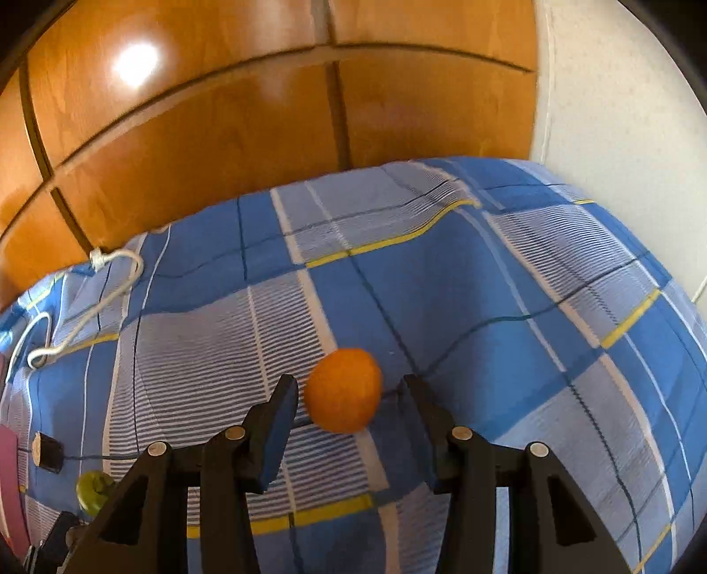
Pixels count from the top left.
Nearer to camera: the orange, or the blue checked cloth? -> orange
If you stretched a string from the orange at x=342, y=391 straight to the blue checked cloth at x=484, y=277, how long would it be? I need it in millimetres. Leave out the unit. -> 105
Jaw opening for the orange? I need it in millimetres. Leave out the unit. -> 32
